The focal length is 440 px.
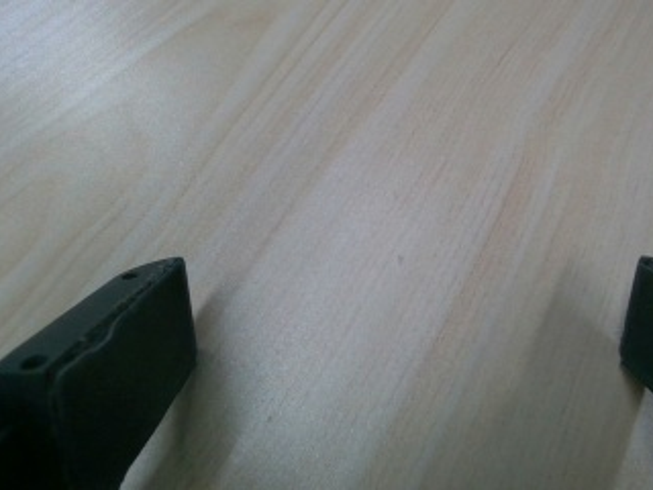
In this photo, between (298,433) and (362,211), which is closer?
(298,433)

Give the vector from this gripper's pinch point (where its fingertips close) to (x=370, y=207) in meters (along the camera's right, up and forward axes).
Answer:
(-0.008, 0.017, 0.002)

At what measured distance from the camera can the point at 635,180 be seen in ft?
0.367

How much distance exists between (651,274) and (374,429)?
61mm

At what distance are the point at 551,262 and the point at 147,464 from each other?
0.328 ft

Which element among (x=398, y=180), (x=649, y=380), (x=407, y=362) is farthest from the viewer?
(x=398, y=180)

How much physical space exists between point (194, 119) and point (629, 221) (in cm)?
12.2

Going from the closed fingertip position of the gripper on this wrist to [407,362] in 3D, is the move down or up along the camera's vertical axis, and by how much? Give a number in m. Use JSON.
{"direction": "down", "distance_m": 0.018}

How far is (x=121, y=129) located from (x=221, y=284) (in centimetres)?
5.9

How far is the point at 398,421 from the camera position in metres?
0.091

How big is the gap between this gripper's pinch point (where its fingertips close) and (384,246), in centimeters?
0.9

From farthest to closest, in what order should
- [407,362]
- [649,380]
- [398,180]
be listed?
[398,180] → [407,362] → [649,380]

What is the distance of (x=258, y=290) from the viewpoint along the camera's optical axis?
10.7cm

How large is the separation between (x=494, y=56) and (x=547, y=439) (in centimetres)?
11.1

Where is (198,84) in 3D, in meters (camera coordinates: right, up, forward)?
(-0.038, 0.048, 0.137)

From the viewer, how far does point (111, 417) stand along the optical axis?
66mm

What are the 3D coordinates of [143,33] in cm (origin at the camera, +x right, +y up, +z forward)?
(-5.9, 6.9, 14.9)

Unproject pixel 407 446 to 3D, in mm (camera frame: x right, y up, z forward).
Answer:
(17, -41, 89)

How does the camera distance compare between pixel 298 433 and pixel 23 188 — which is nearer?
pixel 298 433

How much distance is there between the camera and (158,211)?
4.66 inches

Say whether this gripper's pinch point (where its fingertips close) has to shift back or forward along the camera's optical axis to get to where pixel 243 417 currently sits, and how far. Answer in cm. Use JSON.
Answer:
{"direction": "back", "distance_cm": 1.8}

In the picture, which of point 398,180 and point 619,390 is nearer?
point 619,390

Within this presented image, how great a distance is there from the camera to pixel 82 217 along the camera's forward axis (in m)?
0.119

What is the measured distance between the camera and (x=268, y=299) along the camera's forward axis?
0.105 m

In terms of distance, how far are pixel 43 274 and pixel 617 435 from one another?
135 mm

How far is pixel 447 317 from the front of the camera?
0.100 meters

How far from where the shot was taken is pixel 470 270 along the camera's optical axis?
0.343 ft
